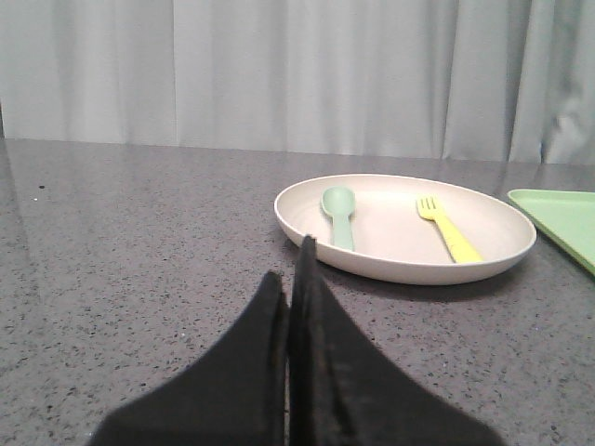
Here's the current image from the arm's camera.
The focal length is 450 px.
The estimated depth of pixel (x=562, y=160) from the camera is 76.1 cm.
The camera depth at the counter at pixel (x=140, y=280) is 33.9 cm.
Between pixel (x=187, y=125) and pixel (x=561, y=413), the one more in the foreground is pixel (x=561, y=413).
Between pixel (x=46, y=368) and pixel (x=72, y=230), the more distant from the lens is pixel (x=72, y=230).
Pixel (x=355, y=246) sits 40.4 cm from the camera.
Between the counter at pixel (x=140, y=280) and pixel (x=46, y=368), the distance is 10.0 cm.
From the viewpoint of this photo, pixel (x=535, y=308) is 32.6 cm away.
